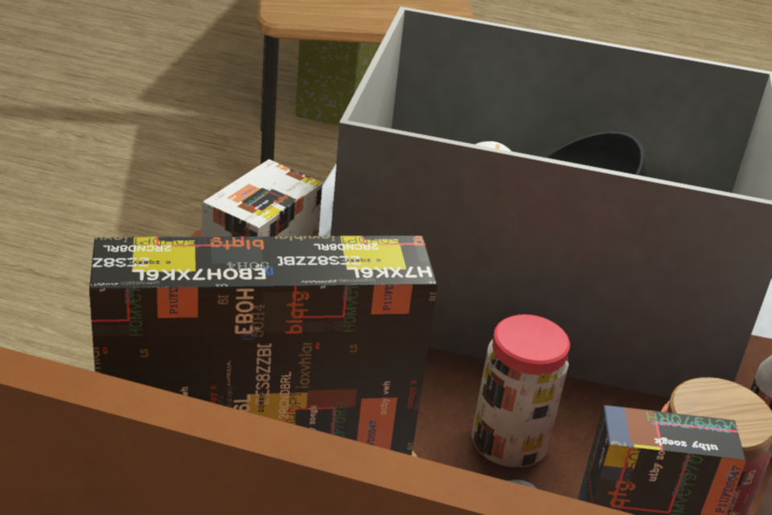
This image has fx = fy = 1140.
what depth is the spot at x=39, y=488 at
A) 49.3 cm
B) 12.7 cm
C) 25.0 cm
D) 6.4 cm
A)
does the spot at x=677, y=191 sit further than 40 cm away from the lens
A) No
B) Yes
B)
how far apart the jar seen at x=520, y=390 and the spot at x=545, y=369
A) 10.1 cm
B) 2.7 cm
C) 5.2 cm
B)
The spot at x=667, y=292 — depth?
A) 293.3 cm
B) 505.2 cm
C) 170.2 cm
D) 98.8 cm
D)
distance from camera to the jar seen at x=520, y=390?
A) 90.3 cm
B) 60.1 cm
A)
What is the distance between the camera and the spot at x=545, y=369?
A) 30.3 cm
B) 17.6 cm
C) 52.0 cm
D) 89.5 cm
D)
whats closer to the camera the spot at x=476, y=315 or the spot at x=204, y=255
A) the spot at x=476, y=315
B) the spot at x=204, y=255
B)
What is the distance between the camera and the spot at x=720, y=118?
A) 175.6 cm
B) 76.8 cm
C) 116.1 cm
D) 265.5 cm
C)
